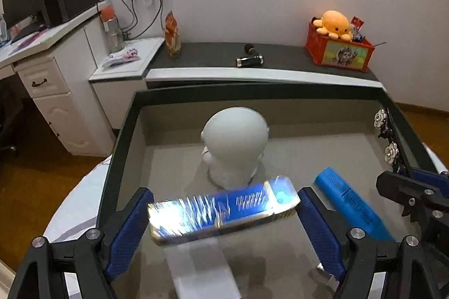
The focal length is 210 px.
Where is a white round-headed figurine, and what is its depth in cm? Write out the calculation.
Pixel: (233, 145)
Endpoints: (203, 148), (264, 148)
Span in the image = 264 - 203 = 61 px
True span ≈ 4.7 cm
Distance = focal length × true span / span in the image = 210 × 4.7 / 61 = 16.2 cm
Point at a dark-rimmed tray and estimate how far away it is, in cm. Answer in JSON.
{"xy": [118, 147], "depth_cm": 14.9}
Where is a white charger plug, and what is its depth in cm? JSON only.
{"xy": [202, 280], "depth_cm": 11.1}
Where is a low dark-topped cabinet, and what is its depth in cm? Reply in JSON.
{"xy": [273, 59], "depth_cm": 96.2}
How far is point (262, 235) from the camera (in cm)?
15.2
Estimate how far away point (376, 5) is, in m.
0.82
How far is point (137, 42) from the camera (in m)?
1.04
